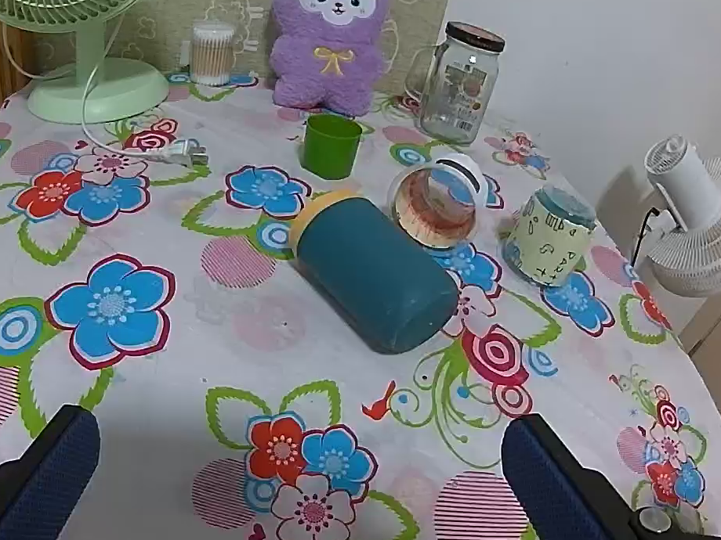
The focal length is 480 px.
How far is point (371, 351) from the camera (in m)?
0.30
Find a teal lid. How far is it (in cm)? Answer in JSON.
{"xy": [552, 197], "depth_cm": 35.4}
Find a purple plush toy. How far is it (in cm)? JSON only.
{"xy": [331, 3], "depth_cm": 49.8}
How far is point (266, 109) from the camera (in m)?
0.55
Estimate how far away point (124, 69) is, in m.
0.54
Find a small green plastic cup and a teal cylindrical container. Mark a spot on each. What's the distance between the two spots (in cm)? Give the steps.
Small green plastic cup: at (331, 141), depth ≈ 42.3 cm
Teal cylindrical container: at (387, 286), depth ≈ 28.3 cm
Gap in the image plane ≈ 12.8 cm
Depth gap = 42.3 - 28.3 = 14.0 cm
Straight-line distance = √(gap in the image plane² + depth gap²) = √(12.8² + 14.0²) = 19.0 cm
